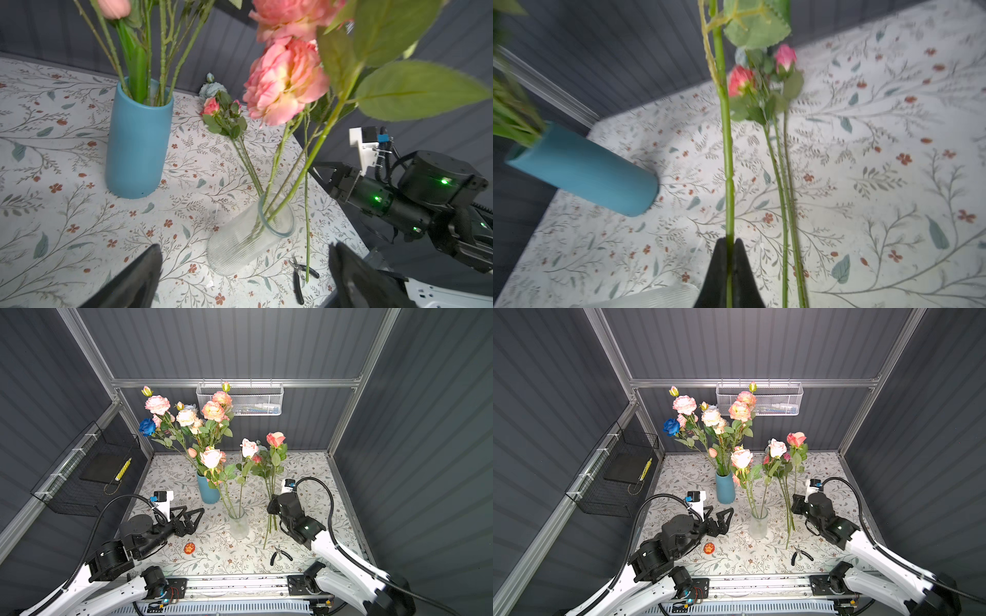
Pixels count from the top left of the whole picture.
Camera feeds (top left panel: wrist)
distance camera to the blue vase at (139,141): 10.0 inches.
hand lateral shift for the blue vase at (139,141): 6.1 inches left.
